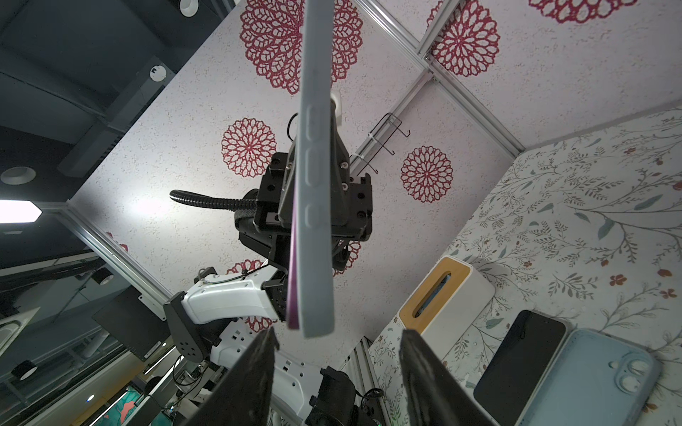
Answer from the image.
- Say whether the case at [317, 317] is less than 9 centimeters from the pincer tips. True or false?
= True
